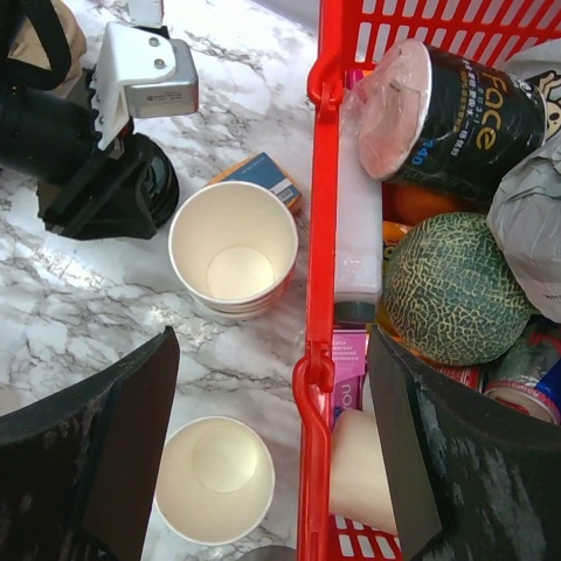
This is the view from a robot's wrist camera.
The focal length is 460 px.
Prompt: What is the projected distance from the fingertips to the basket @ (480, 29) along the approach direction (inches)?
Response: ~12.3 in

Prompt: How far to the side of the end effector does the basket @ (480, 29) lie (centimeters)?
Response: right: 16.3 cm

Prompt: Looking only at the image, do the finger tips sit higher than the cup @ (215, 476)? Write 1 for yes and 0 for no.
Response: 1

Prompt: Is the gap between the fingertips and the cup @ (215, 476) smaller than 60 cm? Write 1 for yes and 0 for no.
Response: 1

